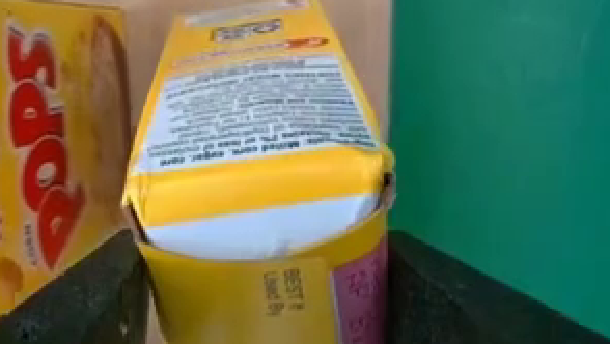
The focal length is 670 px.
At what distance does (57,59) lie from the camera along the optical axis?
0.533ft

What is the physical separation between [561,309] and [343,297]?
0.711 ft

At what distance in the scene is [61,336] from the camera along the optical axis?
67 mm

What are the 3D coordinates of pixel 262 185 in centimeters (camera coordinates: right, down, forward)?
(-0.6, 0.2, 8.8)

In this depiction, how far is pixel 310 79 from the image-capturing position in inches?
4.45

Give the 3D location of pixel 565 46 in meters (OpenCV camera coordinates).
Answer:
(0.094, -0.047, 0.262)

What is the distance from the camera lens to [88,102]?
18.3 cm

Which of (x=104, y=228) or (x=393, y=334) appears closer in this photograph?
(x=393, y=334)

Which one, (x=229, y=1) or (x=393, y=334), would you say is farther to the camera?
(x=229, y=1)

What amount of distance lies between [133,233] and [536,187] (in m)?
0.21

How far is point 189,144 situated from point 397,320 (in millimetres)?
39

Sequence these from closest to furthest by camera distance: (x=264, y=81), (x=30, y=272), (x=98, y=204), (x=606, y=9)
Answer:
(x=264, y=81) < (x=30, y=272) < (x=98, y=204) < (x=606, y=9)

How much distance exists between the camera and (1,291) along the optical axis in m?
0.13

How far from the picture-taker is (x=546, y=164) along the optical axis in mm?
271

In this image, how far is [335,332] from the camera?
0.09m

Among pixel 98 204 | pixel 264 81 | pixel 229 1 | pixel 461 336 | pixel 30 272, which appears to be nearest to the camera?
pixel 461 336

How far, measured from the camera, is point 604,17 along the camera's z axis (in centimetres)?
25.9

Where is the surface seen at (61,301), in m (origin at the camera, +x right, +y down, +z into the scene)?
(-0.028, 0.015, 0.075)

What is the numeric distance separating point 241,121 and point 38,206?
2.90 inches

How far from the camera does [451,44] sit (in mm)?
263

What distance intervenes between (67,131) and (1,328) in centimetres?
10.7

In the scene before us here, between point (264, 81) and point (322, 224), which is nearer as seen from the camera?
point (322, 224)
